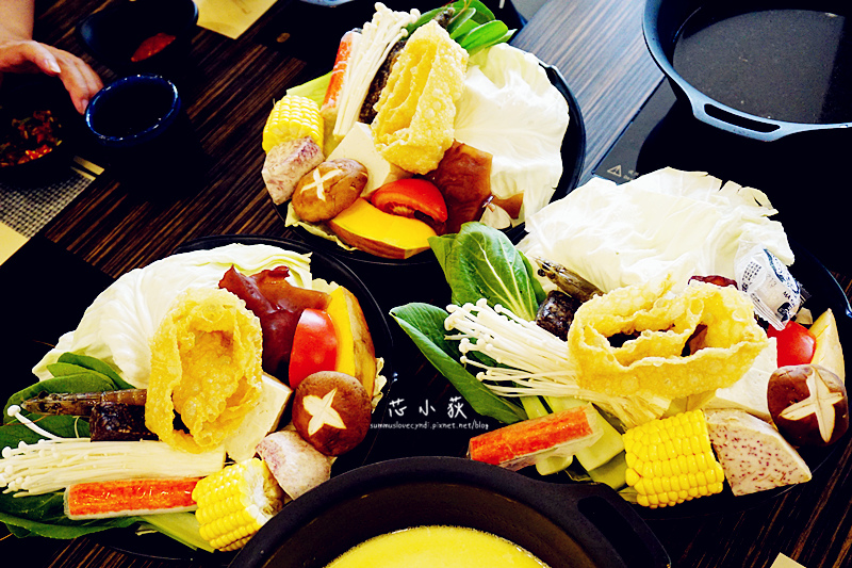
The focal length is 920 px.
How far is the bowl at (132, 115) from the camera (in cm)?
77.5
